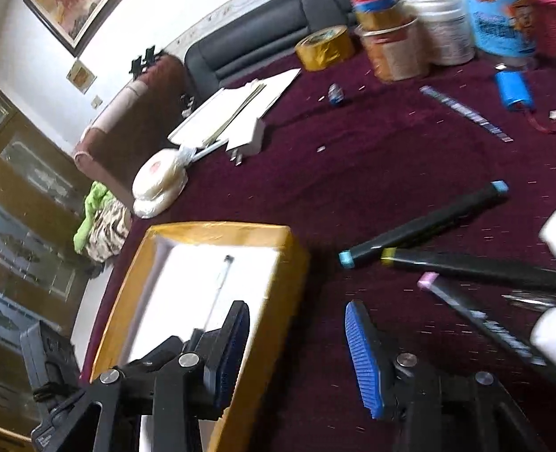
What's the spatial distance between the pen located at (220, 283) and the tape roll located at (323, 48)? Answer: 41.8 centimeters.
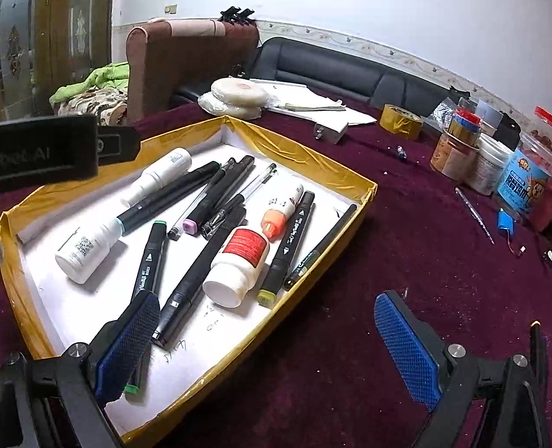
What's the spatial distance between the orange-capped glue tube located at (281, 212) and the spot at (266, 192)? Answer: 5.6 centimeters.
